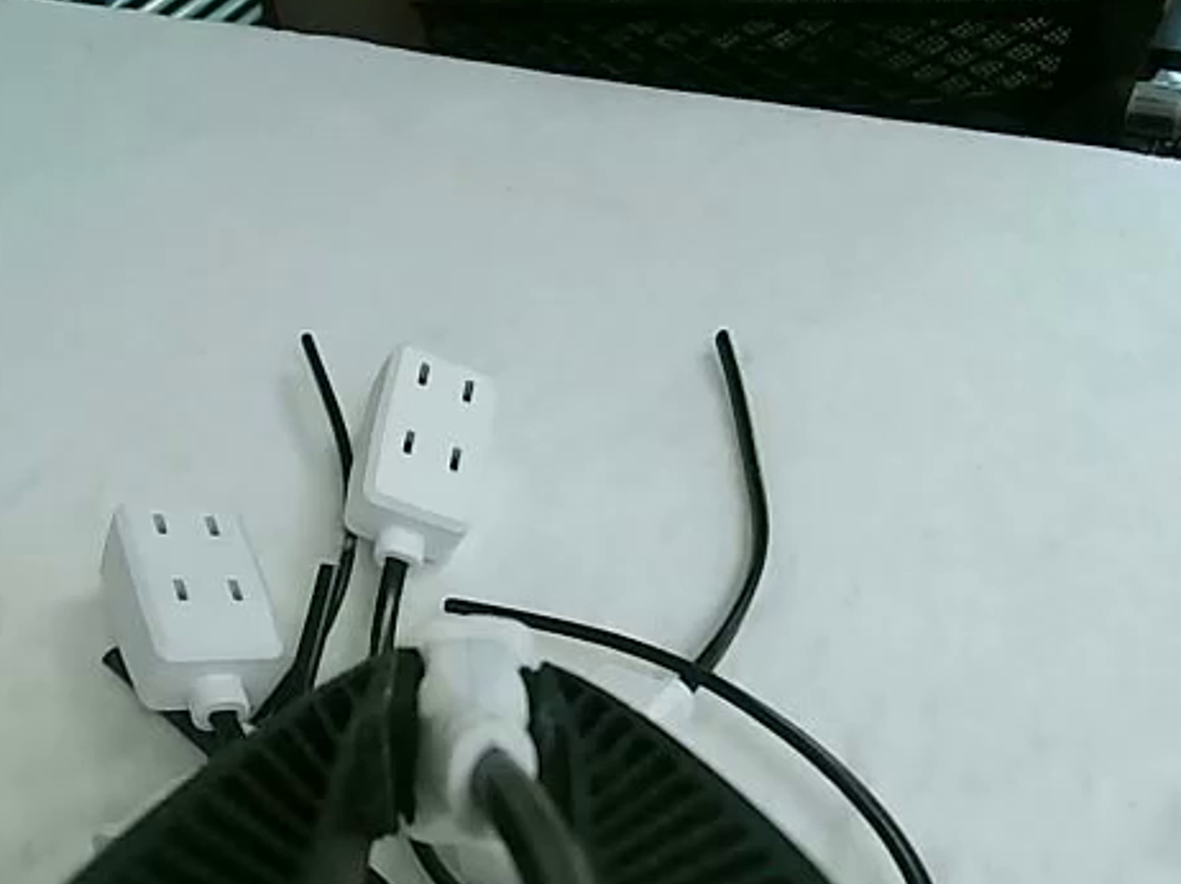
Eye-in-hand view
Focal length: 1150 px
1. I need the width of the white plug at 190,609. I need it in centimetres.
3.3 cm
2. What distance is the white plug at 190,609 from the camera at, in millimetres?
235 mm
